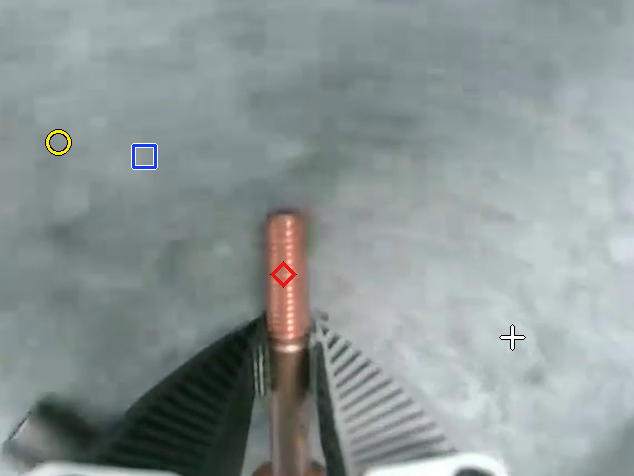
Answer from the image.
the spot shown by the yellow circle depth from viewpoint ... 12 centimetres
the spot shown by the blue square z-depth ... 12 centimetres
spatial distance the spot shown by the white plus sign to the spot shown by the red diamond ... 6 centimetres
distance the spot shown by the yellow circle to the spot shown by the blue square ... 2 centimetres
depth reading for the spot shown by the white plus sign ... 13 centimetres
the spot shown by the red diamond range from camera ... 12 centimetres
